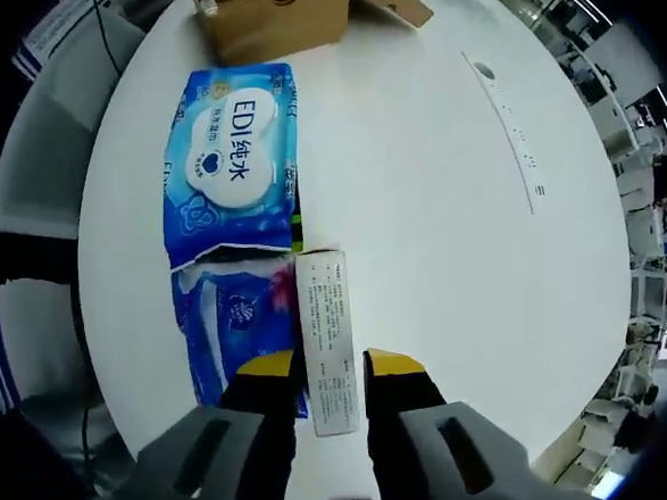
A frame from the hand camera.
Along the camera's viewing axis, point 222,299 is 12.8cm out.
Along the camera's viewing axis, point 434,121 is 21.7cm out.
Along the camera's viewing axis, point 384,293 is 19.2cm out.
Along the camera's viewing axis, point 375,342 is 18.7cm out.
Along the camera's viewing axis, point 248,142 is 16.1cm out.
Along the camera's viewing axis, point 450,144 is 21.5cm out.
The segment joining point 384,293 and point 450,144 has a length of 17.0cm.
Point 524,174 sits 22.3cm from the camera.
